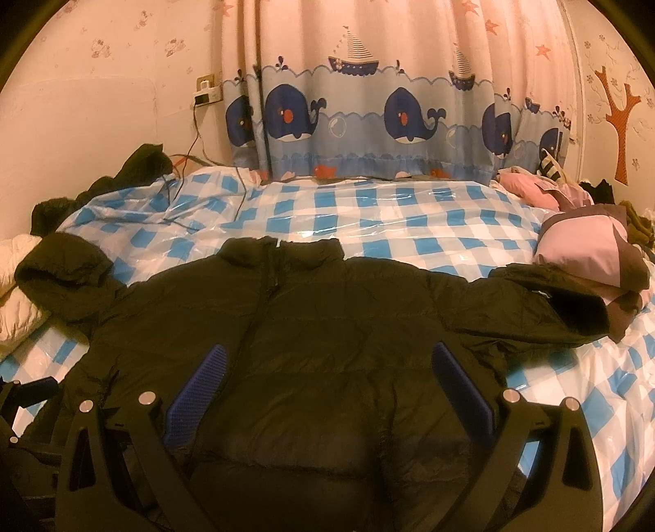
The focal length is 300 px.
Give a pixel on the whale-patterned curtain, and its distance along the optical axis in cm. [368, 119], 76.6 centimetres
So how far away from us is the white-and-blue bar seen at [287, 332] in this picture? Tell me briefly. I can't tell, because I don't see any white-and-blue bar.
